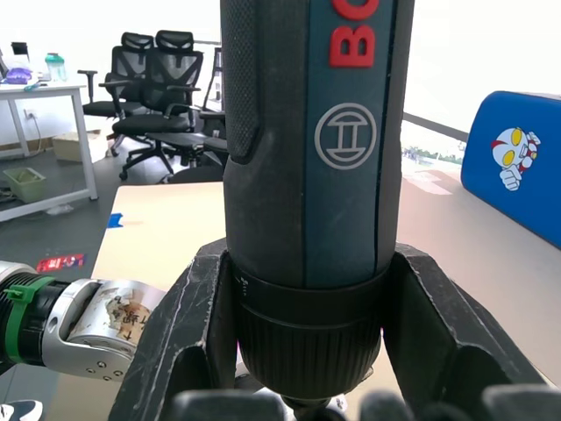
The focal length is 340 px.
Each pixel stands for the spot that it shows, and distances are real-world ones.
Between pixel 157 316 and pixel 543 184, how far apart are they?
0.60 meters

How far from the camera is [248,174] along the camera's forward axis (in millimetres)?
65

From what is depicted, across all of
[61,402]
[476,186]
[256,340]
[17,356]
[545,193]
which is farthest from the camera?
[476,186]

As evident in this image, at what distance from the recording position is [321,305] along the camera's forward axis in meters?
0.07

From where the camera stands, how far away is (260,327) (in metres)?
0.07

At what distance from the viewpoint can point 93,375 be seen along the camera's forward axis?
20.5 centimetres

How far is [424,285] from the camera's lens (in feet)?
0.22

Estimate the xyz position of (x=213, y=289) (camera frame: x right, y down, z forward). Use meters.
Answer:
(-0.013, 0.015, 0.066)

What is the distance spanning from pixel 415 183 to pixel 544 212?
0.22 meters

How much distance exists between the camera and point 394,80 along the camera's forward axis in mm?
61

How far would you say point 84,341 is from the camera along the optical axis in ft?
0.65

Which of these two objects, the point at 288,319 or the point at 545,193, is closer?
the point at 288,319

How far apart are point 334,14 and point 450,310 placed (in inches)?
2.12

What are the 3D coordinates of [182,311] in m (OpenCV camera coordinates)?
(-0.018, 0.018, 0.062)

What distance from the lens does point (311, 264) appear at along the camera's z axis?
6.6cm

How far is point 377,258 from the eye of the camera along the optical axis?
7.0 cm

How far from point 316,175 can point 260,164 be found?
0.034 ft

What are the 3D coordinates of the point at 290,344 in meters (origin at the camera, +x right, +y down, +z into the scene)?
(0.002, 0.029, 0.073)

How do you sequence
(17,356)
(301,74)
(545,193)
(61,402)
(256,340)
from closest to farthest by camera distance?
(301,74), (256,340), (17,356), (61,402), (545,193)

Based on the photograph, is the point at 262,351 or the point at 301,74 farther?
the point at 262,351

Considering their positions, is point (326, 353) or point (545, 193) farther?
point (545, 193)
